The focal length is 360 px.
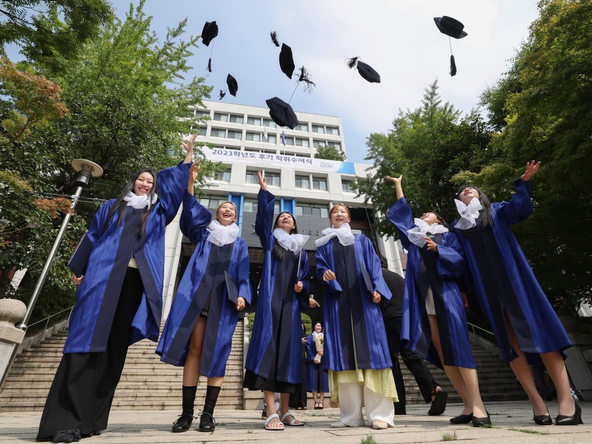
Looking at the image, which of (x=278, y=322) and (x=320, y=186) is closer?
(x=278, y=322)

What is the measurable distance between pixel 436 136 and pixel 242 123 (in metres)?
24.1

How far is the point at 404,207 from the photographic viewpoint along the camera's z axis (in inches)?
149

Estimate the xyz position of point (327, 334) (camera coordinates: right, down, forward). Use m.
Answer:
(0.29, 1.02, 3.28)

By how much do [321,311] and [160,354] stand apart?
21437 mm

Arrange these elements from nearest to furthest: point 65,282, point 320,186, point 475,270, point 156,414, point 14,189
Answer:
1. point 475,270
2. point 156,414
3. point 14,189
4. point 65,282
5. point 320,186

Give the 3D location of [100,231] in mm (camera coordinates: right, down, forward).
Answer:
(-1592, 76, 2985)

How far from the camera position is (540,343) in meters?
2.76

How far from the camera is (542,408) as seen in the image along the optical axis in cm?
269

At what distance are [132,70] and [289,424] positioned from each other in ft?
39.8

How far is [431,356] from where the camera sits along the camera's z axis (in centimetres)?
331

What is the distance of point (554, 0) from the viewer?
768cm

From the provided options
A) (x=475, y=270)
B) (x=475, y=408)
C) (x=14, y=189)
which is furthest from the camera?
(x=14, y=189)

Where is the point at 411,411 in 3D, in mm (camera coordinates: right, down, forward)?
(1704, 2800, 5296)

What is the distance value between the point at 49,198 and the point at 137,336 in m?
7.64

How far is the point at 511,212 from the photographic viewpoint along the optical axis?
3166mm

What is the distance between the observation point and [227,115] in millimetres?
35597

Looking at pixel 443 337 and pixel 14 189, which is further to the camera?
pixel 14 189

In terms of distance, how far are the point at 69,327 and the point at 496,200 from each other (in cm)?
968

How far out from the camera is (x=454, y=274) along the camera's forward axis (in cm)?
324

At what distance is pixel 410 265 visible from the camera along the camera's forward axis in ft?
12.1

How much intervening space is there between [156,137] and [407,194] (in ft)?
29.9

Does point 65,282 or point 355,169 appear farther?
point 355,169
